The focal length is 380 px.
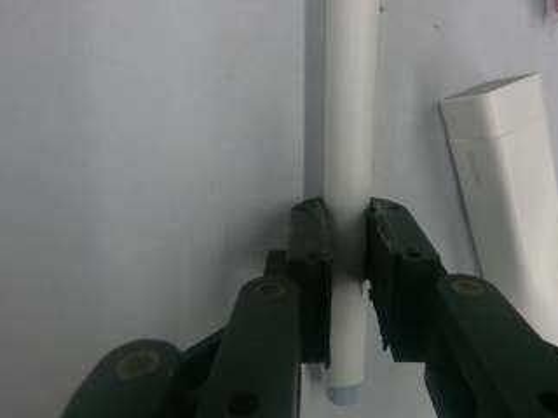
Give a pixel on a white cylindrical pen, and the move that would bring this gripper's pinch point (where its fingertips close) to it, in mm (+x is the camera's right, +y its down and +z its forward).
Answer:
(347,175), offset (-3, -16, -27)

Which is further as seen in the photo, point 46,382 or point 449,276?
point 46,382

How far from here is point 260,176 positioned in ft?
0.337

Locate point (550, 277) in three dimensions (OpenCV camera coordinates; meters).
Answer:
(0.076, 0.019, 0.099)

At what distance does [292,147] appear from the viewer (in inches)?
4.03

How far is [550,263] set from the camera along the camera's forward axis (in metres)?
0.099

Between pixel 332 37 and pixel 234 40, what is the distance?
0.090ft

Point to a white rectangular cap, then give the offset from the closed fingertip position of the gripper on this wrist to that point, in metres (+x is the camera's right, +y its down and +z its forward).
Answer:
[501, 110], offset (0.036, -0.033, -0.022)

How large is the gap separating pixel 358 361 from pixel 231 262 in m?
0.043

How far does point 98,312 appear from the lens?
103 millimetres

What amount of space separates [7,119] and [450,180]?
0.117 meters

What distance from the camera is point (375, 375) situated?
4.87 inches

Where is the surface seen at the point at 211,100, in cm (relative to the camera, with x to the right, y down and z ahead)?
(-1.6, -2.7, 9.6)

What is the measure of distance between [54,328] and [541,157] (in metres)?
0.134

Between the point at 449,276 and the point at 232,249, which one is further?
the point at 232,249

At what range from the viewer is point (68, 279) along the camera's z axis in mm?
100

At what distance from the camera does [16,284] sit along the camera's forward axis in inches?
3.87

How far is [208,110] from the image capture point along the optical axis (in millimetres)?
97
